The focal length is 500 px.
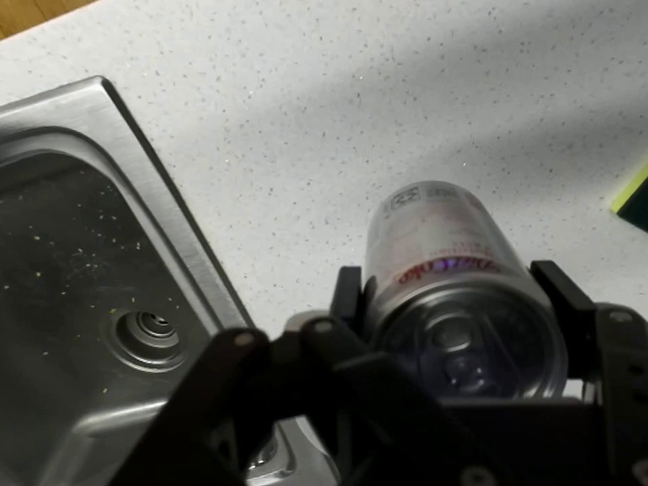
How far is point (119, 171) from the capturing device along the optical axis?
1.344 ft

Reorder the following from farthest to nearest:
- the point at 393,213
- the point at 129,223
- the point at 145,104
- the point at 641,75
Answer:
the point at 129,223, the point at 145,104, the point at 641,75, the point at 393,213

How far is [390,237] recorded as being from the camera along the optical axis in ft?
0.567

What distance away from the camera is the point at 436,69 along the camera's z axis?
1.128 feet

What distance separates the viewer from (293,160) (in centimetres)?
39.0

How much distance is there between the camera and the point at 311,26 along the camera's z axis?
341mm

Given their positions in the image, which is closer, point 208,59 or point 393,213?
point 393,213

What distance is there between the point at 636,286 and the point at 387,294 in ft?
1.164

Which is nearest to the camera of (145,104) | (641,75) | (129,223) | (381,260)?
(381,260)

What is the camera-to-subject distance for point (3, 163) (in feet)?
1.373

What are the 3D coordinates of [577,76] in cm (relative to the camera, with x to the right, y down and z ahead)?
(17.6, -11.5, 33.3)

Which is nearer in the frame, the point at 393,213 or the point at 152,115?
the point at 393,213

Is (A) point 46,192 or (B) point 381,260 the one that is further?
(A) point 46,192

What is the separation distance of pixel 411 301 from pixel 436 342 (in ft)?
0.047

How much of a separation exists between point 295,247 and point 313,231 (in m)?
0.023

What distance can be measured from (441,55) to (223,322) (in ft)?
0.993

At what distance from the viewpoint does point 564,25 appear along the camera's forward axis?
320 mm

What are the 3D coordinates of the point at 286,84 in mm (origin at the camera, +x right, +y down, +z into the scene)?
(-27, -115, 362)

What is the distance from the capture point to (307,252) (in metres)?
0.431

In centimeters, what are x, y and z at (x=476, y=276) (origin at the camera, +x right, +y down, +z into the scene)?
(4.2, 0.9, 13.3)

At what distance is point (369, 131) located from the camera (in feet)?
1.217

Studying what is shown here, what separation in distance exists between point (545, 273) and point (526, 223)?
25.7 cm

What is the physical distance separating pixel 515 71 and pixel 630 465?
0.321 m
